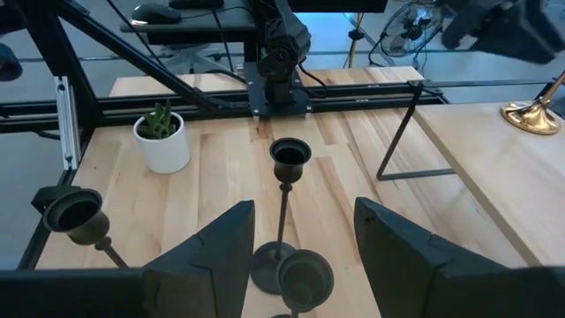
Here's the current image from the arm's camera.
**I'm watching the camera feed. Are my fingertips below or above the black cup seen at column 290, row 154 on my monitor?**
below

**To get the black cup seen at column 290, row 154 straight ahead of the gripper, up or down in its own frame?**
down

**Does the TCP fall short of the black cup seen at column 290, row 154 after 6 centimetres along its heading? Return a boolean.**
true

